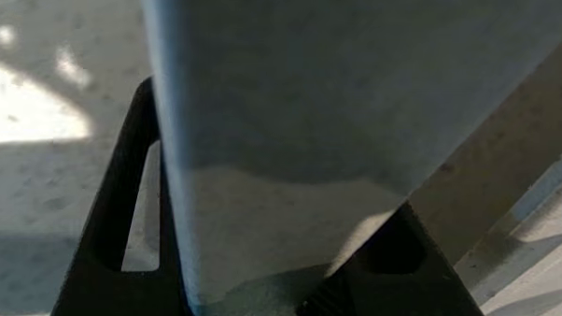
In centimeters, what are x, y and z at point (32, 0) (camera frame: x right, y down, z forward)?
(-5.4, -3.4, 12.2)

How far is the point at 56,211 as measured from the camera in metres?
0.148

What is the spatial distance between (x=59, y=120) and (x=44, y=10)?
0.087 ft

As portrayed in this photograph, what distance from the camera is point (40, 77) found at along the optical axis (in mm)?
131

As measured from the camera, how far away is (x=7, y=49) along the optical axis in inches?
4.93

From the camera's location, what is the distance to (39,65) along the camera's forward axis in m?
0.129

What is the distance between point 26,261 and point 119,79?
0.056 meters

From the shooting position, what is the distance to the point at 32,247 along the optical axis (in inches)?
5.92

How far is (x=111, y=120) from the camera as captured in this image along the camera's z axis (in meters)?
0.141

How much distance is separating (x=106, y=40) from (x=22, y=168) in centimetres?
3.8

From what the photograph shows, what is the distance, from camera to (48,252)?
152 millimetres

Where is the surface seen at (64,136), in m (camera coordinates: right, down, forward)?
(-0.052, -0.005, 0.139)

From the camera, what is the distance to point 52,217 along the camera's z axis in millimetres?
148

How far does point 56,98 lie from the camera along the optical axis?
0.440ft

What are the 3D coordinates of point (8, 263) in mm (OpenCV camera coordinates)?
(-71, 28, 150)
